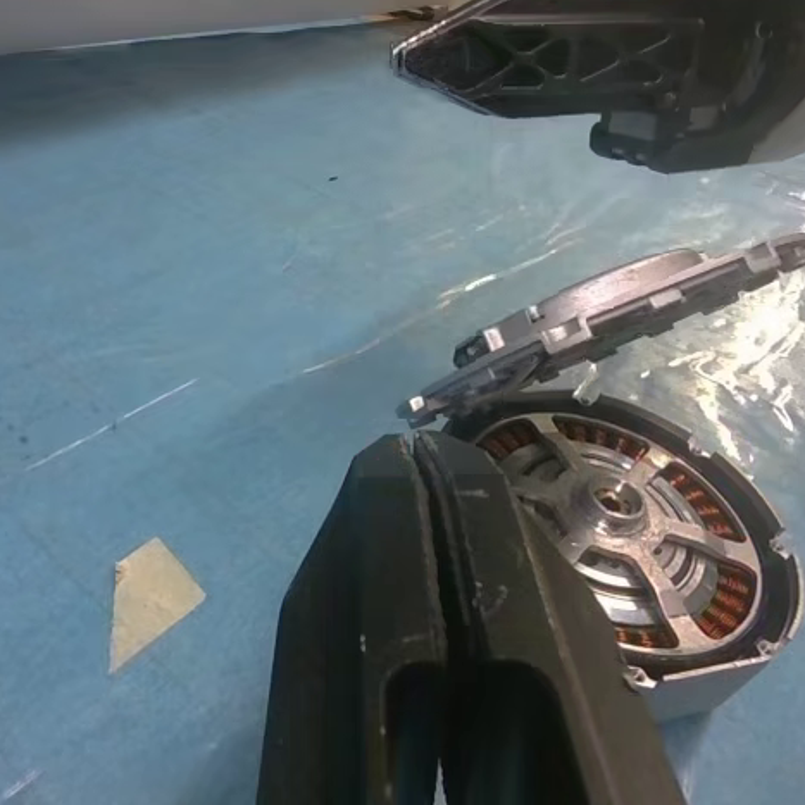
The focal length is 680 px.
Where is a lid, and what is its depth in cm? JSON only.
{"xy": [614, 319], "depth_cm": 16.0}
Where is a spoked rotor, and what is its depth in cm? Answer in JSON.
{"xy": [612, 526], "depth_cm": 17.5}
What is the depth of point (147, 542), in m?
0.19
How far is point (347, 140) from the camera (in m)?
0.44
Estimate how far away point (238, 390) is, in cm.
24.0
